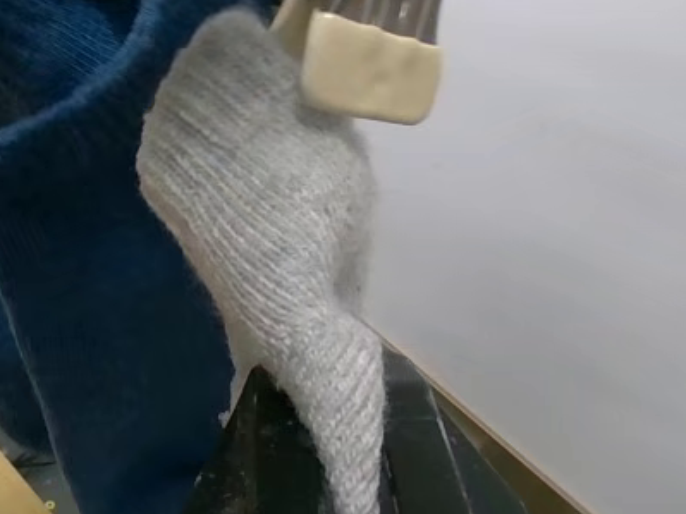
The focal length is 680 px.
the spot at pixel (x=343, y=483) depth (from camera) = 0.07 m.
Euclidean the light grey sock near (x=265, y=210)–the spot at pixel (x=253, y=52) = 0.02 m.
distance from camera to the light grey sock near (x=265, y=210) = 0.08 m.
